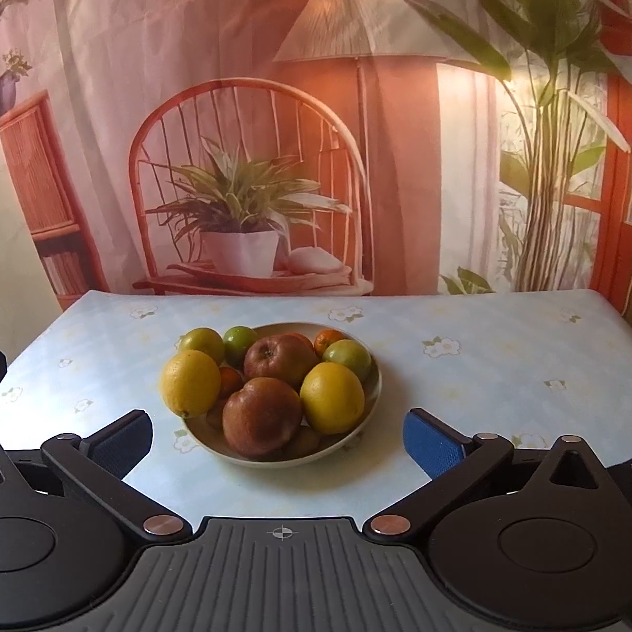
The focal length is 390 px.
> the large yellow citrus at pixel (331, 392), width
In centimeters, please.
approximately 5.1 centimetres
